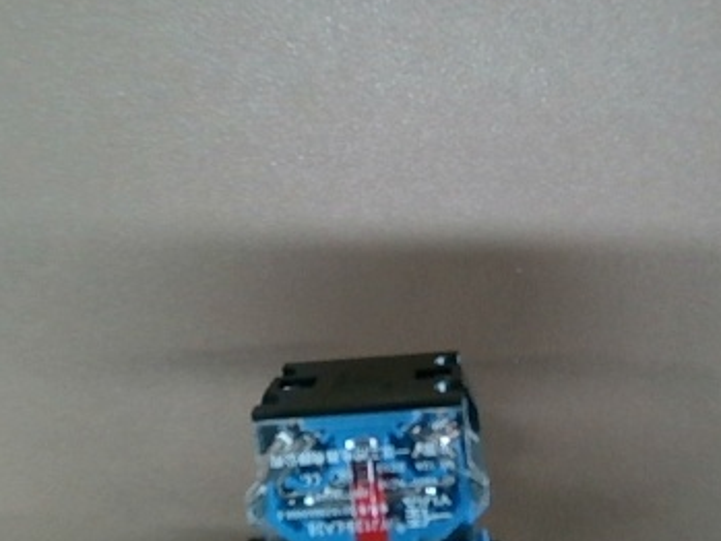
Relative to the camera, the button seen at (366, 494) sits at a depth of 4.8 in.
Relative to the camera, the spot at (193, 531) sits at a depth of 7.1 in.
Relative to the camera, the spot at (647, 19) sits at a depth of 6.2 in.
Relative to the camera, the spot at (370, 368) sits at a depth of 5.6 in.
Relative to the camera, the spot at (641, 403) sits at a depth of 6.5 in.
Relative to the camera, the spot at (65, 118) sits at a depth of 6.8 in.
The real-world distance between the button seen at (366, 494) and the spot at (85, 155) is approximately 3.8 in.
